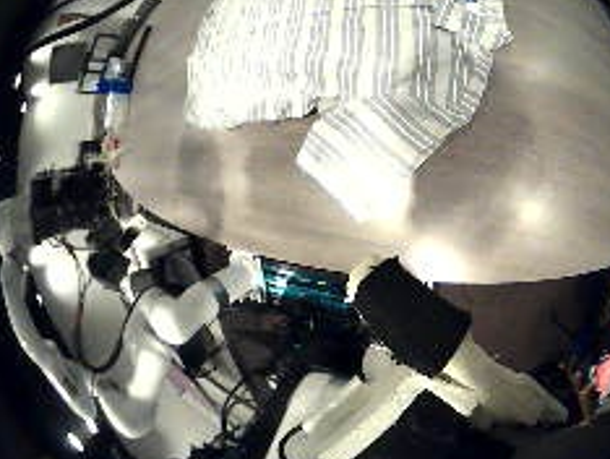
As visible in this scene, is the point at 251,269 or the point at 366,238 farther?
the point at 251,269

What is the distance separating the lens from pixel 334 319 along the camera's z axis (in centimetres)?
52.4

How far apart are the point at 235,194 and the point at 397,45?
0.426m

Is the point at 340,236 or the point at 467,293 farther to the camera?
the point at 467,293

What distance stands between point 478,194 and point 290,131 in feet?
1.095

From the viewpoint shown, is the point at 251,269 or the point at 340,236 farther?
the point at 251,269

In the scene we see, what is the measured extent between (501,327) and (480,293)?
1.265 feet

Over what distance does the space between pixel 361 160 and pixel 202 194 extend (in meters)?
0.429

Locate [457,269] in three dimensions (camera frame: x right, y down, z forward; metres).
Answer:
(0.248, 0.073, 0.264)

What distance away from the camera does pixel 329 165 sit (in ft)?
1.050

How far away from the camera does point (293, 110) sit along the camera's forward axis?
30.9 centimetres

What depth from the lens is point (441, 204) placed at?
0.251m

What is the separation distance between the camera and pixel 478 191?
0.217m

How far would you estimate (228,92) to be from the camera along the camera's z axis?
14.26 inches

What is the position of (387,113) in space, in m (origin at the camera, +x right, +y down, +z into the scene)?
(0.119, -0.176, 0.251)

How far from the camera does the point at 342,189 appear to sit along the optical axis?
12.67 inches

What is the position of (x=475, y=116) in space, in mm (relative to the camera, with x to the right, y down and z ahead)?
(238, -162, 186)

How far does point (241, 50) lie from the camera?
12.62 inches

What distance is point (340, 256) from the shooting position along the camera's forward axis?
14.29 inches

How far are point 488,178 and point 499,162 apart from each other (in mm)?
30

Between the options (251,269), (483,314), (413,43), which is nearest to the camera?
(413,43)

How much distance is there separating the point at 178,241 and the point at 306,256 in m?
1.764

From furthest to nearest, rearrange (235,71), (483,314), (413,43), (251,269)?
(483,314) → (251,269) → (235,71) → (413,43)
